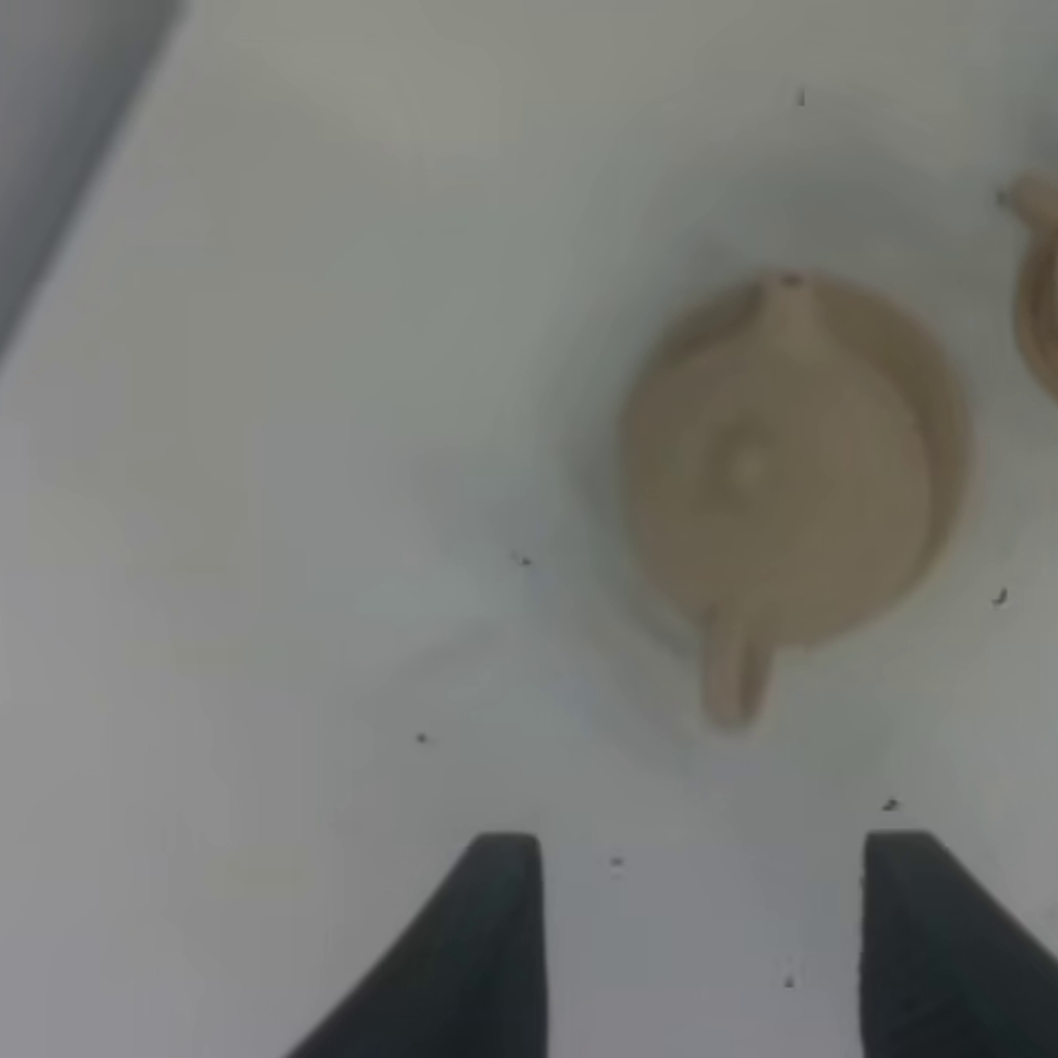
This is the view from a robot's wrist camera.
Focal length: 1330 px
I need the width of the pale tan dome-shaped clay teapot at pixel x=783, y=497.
9.1 centimeters
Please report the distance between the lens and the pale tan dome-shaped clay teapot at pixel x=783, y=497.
36.5 centimeters
